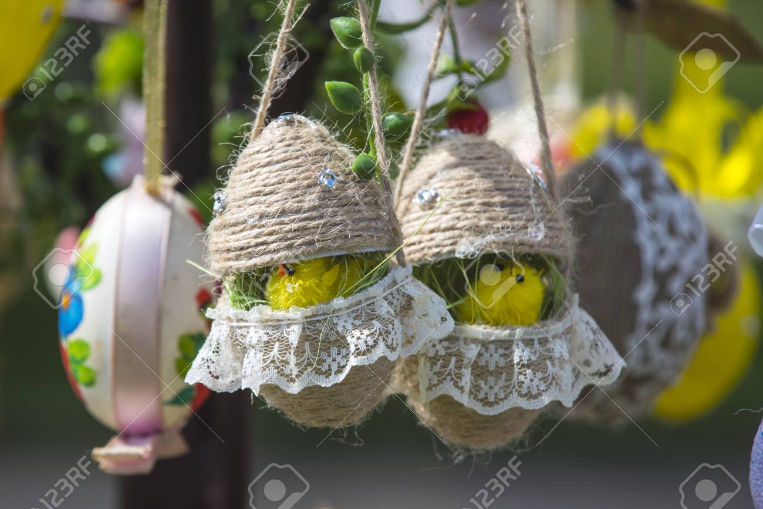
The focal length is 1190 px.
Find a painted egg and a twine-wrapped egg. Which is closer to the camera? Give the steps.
Painted egg: at (137, 323), depth ≈ 42.7 cm
Twine-wrapped egg: at (303, 226), depth ≈ 35.4 cm
Comparison: 35.4 < 42.7
Answer: twine-wrapped egg
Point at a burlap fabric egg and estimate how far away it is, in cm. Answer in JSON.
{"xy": [488, 356], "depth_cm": 37.9}
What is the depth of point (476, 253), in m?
0.374
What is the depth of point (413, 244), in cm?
38.7
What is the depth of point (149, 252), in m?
0.431
